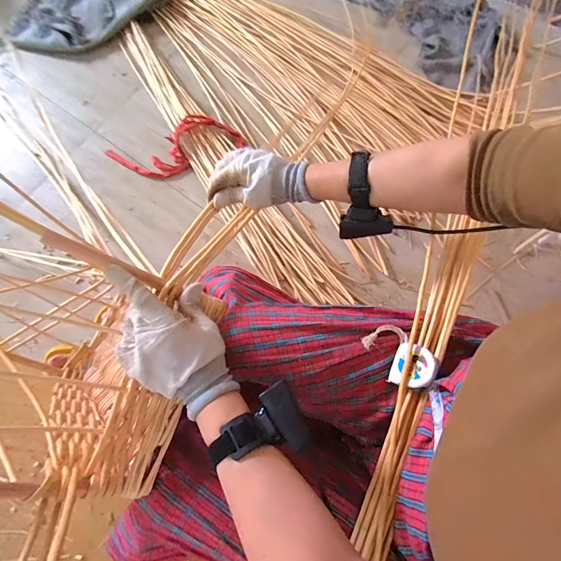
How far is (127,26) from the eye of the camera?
1141mm

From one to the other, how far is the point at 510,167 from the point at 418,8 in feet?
4.013

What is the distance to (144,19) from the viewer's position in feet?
3.873

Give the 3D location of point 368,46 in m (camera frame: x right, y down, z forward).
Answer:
(0.286, -0.760, 1.093)

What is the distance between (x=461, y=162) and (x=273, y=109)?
84.6 cm

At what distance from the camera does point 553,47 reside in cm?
113.6

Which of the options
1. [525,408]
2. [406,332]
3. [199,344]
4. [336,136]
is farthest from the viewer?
[336,136]

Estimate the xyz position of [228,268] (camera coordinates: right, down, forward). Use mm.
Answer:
(-78, -18, 507)

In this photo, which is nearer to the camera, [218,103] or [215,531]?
[215,531]

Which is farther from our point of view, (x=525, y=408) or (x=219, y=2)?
(x=219, y=2)

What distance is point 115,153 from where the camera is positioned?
3.383ft

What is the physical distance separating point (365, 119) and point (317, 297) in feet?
1.881

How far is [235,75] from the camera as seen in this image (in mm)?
1098

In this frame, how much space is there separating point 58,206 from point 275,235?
633 mm

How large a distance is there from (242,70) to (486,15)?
828mm

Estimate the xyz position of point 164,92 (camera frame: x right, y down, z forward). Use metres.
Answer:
(-0.370, -0.596, 1.070)

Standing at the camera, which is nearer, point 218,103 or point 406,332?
point 406,332

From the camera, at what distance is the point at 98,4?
1149 mm

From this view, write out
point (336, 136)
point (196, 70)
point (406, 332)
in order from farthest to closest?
point (196, 70) > point (336, 136) > point (406, 332)

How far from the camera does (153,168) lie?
1.008 m

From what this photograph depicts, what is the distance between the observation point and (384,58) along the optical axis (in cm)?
109.5

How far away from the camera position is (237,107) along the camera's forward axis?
106.7 cm

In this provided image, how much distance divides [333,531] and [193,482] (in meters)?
0.196
